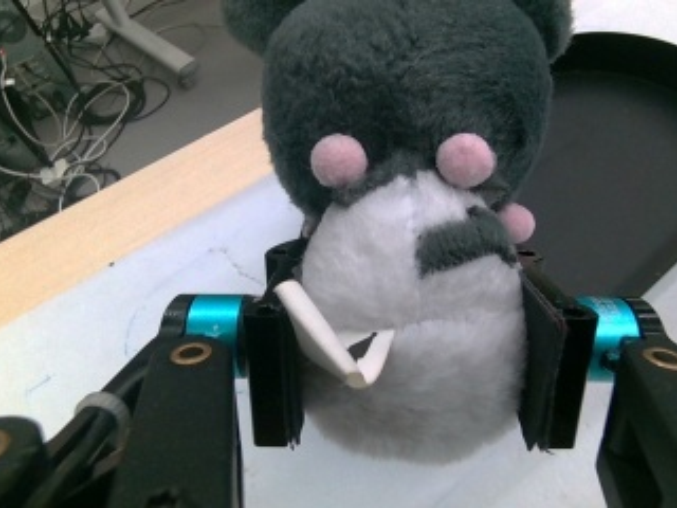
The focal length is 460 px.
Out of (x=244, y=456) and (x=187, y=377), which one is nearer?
(x=187, y=377)

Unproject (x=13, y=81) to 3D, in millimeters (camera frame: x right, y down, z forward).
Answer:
(-814, -433, 1176)

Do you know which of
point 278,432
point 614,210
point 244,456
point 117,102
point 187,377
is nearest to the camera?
point 187,377

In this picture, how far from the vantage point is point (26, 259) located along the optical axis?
31.0cm

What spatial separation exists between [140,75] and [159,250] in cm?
142.1

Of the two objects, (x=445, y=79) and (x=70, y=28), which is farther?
(x=70, y=28)

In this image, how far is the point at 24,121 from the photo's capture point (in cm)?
129.1

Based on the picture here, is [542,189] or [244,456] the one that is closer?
[244,456]

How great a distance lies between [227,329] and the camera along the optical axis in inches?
3.35

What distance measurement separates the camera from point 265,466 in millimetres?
206

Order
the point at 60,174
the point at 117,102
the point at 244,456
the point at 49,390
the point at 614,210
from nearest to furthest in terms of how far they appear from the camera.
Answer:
the point at 244,456 < the point at 49,390 < the point at 614,210 < the point at 60,174 < the point at 117,102

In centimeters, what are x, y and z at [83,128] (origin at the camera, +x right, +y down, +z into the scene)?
(-74.0, -36.6, 135.7)

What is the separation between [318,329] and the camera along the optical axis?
0.256ft

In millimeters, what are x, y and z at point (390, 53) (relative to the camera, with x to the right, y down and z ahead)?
(8, -32, 72)

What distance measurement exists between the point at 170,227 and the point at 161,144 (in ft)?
3.674

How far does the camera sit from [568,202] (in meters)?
0.265

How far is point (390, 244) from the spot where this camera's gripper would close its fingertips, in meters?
0.038

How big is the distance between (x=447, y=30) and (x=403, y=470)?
0.182 meters

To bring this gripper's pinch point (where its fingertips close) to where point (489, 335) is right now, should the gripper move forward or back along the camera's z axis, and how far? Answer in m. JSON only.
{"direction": "back", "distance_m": 0.031}

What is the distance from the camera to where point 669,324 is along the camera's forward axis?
22.0cm

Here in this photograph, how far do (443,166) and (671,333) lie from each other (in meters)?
0.211

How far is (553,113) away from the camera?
305mm

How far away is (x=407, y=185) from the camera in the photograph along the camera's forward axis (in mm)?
76

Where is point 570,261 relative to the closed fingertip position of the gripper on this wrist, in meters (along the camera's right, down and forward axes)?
(0.112, -0.003, 0.132)

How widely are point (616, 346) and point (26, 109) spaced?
1.616 meters

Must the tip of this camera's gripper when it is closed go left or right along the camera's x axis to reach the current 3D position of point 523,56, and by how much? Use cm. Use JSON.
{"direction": "right", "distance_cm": 1.7}

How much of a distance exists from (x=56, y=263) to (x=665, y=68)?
0.423 metres
